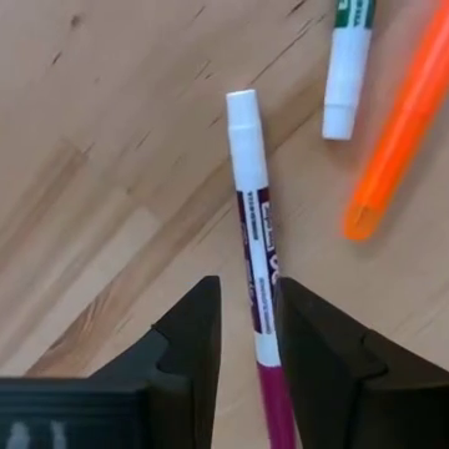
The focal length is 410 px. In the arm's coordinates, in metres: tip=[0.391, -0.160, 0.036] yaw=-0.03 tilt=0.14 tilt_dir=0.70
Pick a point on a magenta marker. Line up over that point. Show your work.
Magenta marker: pixel (253, 236)
Spot straight below the gripper: (241, 267)
Gap right in the image ≈ 0.004 m
Gap up in the image ≈ 0.011 m
Image right, in the arm's axes = (cos(yaw), sin(yaw)) = (cos(-0.03), sin(-0.03)) = (1.000, -0.030)
Image up, in the arm's axes = (-sin(yaw), cos(yaw)) = (0.030, 1.000)
Move = gap right × image right + gap up × image up = 0.004 × (1.000, -0.030) + 0.011 × (0.030, 1.000) = (0.004, 0.011) m
New position = tip + move = (0.391, -0.160) + (0.004, 0.011) = (0.395, -0.149) m
Length of the move = √(0.004² + 0.011²) = 0.012 m
Lined up before moving (within 0.02 m)? 0.012 < 0.02, so yes
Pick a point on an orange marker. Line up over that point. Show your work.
Orange marker: pixel (420, 112)
Spot straight below the gripper: (241, 267)
Gap right in the image ≈ 0.050 m
Gap up in the image ≈ 0.049 m
Image right, in the arm's axes = (cos(yaw), sin(yaw)) = (cos(-0.03), sin(-0.03)) = (1.000, -0.030)
Image up, in the arm's axes = (-sin(yaw), cos(yaw)) = (0.030, 1.000)
Move = gap right × image right + gap up × image up = 0.050 × (1.000, -0.030) + 0.049 × (0.030, 1.000) = (0.051, 0.048) m
New position = tip + move = (0.391, -0.160) + (0.051, 0.048) = (0.442, -0.112) m
Length of the move = √(0.051² + 0.048²) = 0.070 m
Lined up before moving (within 0.02 m)? 0.070 ≥ 0.02, so no
